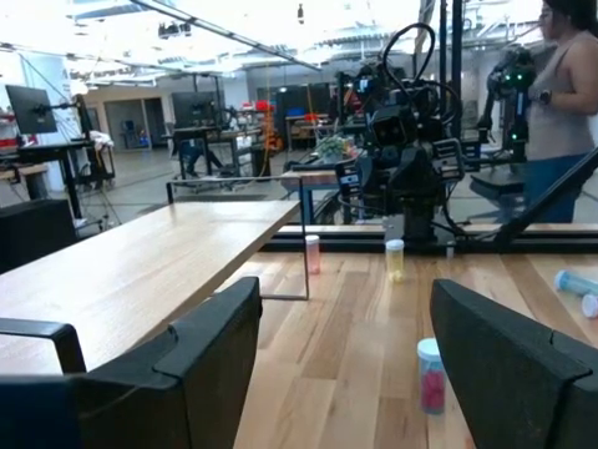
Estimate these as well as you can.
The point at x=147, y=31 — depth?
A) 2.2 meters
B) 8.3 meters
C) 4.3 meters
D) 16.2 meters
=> C
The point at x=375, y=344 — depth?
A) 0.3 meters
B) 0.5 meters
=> B
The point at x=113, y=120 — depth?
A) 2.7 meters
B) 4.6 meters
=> B
